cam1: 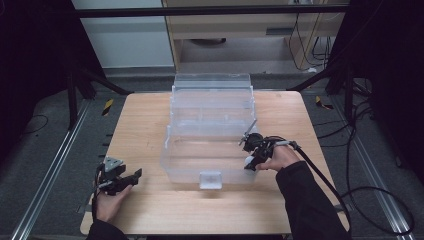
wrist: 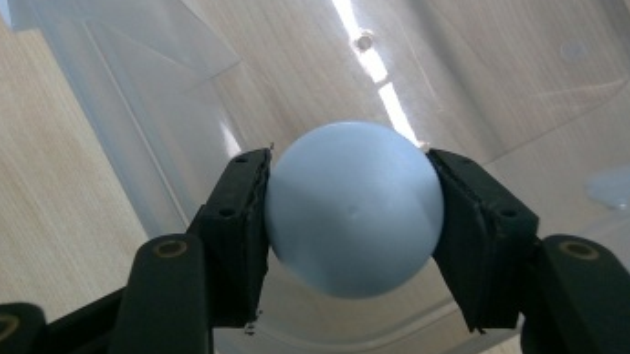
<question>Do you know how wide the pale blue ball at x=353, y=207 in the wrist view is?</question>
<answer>4cm</answer>
